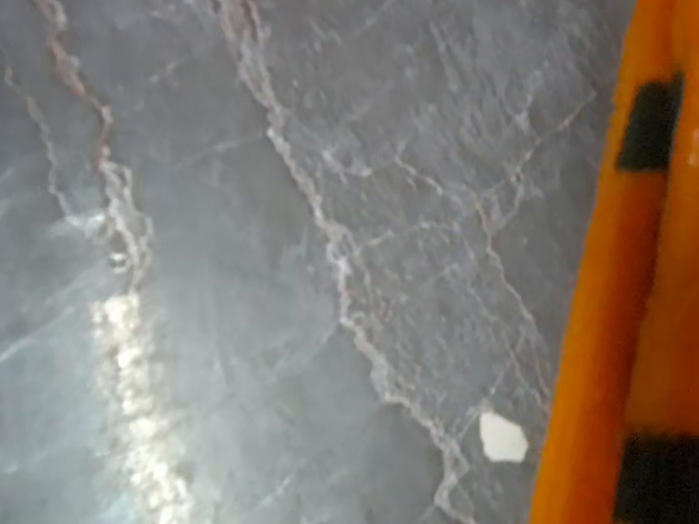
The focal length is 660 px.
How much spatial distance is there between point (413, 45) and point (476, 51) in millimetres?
10

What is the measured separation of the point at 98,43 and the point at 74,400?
0.049 metres

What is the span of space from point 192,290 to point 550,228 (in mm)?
55

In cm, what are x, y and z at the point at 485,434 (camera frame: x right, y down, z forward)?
(2.1, 2.5, 10.2)

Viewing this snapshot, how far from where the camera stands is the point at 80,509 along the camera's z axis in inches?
4.27

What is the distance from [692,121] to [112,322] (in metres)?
0.088

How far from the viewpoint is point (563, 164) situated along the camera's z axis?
10.6cm

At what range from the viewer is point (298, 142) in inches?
4.40

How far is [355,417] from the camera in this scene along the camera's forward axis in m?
0.105

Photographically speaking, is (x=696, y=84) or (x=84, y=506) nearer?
(x=696, y=84)

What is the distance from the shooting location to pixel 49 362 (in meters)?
0.112

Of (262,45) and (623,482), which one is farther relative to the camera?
(262,45)

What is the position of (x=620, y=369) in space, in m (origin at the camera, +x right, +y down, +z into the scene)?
(0.038, 0.014, 0.088)

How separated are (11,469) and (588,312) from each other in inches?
3.27

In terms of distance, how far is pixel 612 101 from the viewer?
0.349 ft

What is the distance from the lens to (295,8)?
0.115 meters

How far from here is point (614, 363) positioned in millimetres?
89

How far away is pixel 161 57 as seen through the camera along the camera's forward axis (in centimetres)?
11.6

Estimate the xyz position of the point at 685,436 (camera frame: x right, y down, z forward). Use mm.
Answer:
(43, 22, 78)
